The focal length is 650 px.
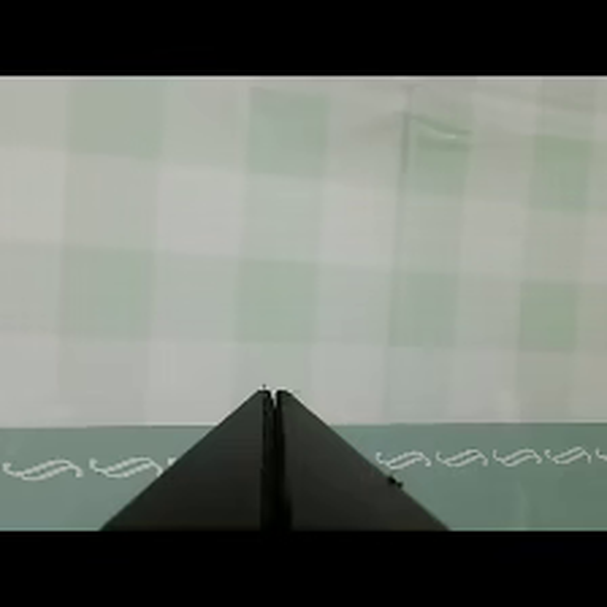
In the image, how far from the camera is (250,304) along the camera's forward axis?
0.299 meters

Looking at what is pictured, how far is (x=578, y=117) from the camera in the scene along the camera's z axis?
34.8cm

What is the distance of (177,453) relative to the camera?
0.960 ft

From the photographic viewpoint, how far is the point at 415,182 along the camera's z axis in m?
0.321

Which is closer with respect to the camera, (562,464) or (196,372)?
(196,372)

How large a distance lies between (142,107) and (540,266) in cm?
21.9

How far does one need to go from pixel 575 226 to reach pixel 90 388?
26.4cm

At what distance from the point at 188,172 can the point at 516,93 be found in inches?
6.93

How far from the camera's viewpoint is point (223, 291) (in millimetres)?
295

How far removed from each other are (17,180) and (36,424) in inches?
3.99

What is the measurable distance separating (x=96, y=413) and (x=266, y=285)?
0.094m

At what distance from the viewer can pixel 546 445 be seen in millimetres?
357

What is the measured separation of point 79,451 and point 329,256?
143 mm

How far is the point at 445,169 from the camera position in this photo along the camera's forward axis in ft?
1.068

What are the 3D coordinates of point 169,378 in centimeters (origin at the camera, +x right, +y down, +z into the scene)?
(-5.0, 2.8, 29.0)

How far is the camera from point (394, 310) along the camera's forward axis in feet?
1.057

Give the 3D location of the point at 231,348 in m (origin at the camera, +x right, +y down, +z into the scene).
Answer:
(-0.023, 0.016, 0.298)

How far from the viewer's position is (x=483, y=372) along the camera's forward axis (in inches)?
13.44

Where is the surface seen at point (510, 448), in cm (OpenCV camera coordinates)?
(12.2, 7.2, 35.0)
